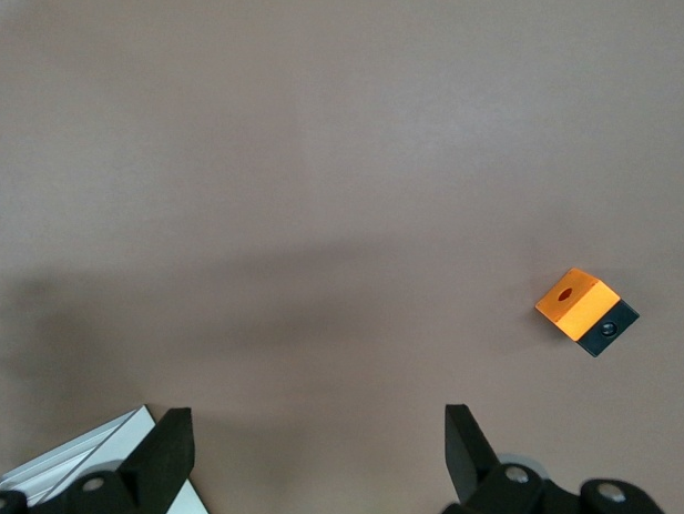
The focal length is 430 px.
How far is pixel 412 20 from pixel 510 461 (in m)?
0.616

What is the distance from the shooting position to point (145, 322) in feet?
2.080

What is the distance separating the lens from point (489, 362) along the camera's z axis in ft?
1.946

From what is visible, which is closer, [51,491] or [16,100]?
[51,491]

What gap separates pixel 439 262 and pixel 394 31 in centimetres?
29.6

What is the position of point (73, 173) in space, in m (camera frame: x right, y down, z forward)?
(-0.377, -0.117, 0.602)

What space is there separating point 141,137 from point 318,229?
0.891 ft

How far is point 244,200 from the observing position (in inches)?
23.00

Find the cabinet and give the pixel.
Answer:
(91, 461)

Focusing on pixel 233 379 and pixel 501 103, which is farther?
pixel 233 379

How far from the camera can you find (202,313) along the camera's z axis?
24.49 inches

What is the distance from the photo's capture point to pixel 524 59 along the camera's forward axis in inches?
20.25

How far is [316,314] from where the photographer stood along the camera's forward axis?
605 millimetres

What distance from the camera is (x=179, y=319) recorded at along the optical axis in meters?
0.628

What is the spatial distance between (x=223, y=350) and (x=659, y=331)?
23.69 inches

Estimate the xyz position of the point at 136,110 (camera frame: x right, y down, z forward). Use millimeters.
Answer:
(-276, -197, 576)

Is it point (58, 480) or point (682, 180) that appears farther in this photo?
point (58, 480)

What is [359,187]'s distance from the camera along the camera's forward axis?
56.5cm
